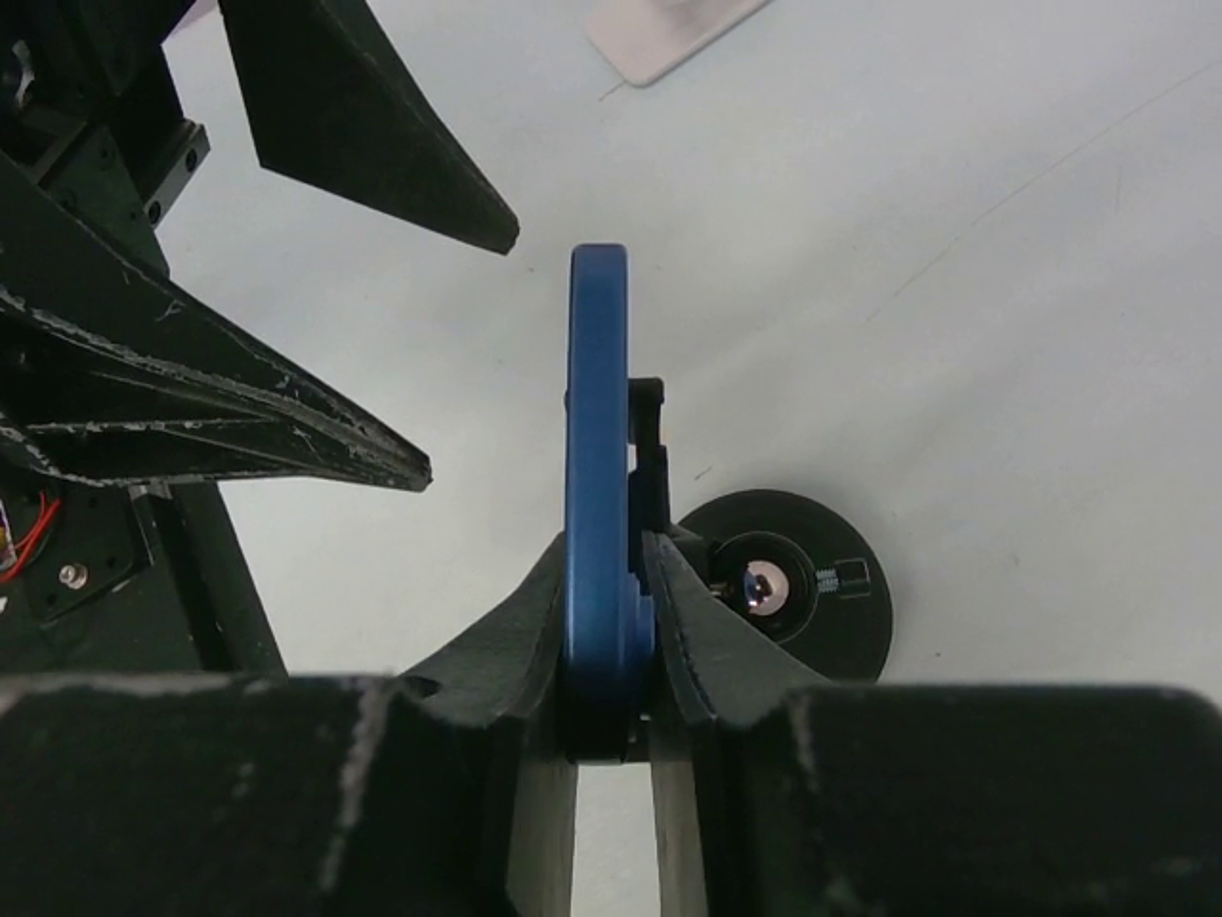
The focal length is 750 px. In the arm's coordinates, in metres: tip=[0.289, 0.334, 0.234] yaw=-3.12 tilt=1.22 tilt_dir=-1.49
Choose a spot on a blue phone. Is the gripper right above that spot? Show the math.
Blue phone: at (602, 497)
Where the gripper would land: (613, 548)
Error right in the picture ≈ 0.009 m
Error up in the picture ≈ -0.004 m
Picture right, in the arm's axes = (cos(yaw), sin(yaw)) = (cos(-3.12), sin(-3.12)) = (-1.000, -0.022)
Picture up, in the arm's axes = (-sin(yaw), cos(yaw)) = (0.022, -1.000)
Move = error right · picture right + error up · picture up = 0.009 · (-1.000, -0.022) + (-0.004) · (0.022, -1.000) = (-0.009, 0.004) m
Goal = tip + move = (0.289, 0.334) + (-0.009, 0.004) = (0.280, 0.338) m
Length of the move = √((-0.009)² + 0.004²) = 0.010 m
Lined up (within 0.02 m)? 0.010 < 0.02, so yes
